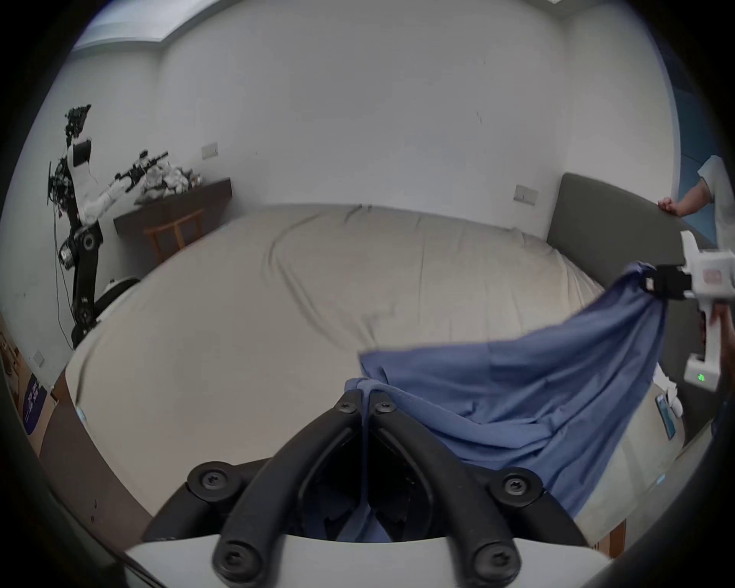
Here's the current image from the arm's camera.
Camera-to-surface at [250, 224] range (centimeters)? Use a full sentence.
In this image, the depth of the surface at [250, 224] is roughly 98.9 cm.

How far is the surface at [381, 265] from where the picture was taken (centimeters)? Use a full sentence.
The distance between the lens and the surface at [381, 265] is 66.1 cm.

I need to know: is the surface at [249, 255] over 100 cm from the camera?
no

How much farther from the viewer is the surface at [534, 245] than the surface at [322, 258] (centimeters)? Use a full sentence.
The depth of the surface at [534, 245] exceeds that of the surface at [322, 258] by 29.9 cm.

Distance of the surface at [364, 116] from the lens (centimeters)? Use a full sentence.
From where the picture was taken, the surface at [364, 116] is about 94.7 cm away.

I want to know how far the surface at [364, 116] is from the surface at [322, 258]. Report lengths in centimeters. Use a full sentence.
The Euclidean distance from the surface at [364, 116] to the surface at [322, 258] measures 91.8 cm.

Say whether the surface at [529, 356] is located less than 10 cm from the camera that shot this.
no

